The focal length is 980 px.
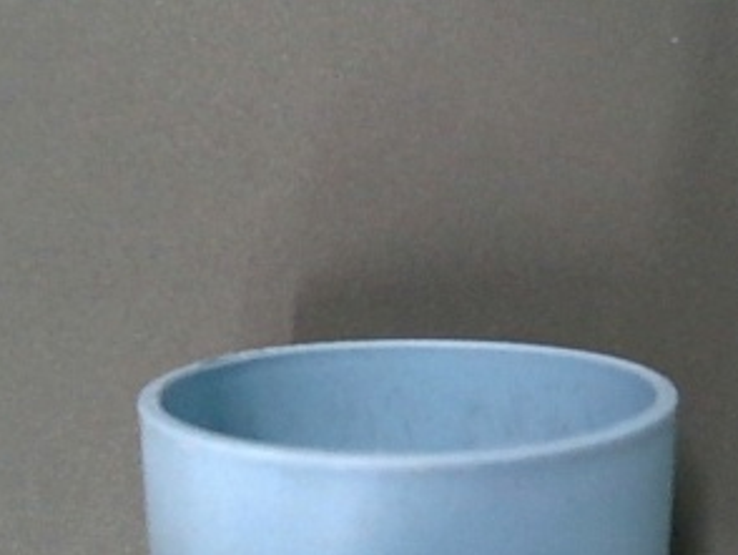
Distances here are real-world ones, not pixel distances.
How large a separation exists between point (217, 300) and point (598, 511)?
9.3 centimetres

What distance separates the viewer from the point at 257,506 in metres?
0.115

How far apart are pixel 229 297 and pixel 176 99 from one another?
0.039 metres

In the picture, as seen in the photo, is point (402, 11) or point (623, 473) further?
point (402, 11)

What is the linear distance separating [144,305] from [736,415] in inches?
4.45

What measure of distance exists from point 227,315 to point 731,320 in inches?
3.72

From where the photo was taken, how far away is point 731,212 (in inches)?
6.93

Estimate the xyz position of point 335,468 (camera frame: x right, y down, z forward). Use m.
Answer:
(-0.004, 0.022, 0.110)

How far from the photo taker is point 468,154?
0.595ft

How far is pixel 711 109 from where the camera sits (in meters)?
0.177

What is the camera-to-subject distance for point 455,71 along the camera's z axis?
0.182m

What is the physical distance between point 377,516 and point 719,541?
9.4 centimetres

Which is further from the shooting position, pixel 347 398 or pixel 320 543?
pixel 347 398

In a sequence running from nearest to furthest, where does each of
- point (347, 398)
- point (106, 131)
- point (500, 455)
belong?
point (500, 455)
point (347, 398)
point (106, 131)

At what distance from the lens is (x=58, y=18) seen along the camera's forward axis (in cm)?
19.1

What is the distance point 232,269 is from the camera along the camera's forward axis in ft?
0.610

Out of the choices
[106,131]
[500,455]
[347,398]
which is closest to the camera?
[500,455]

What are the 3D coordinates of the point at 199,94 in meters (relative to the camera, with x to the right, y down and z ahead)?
(-0.032, -0.035, 0.187)

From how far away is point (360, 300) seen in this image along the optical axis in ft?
0.602

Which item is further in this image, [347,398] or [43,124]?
[43,124]

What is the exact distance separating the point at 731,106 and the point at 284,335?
0.094m

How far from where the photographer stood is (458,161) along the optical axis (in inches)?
7.15

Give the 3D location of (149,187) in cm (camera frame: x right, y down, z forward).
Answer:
(-4.1, -1.7, 18.8)
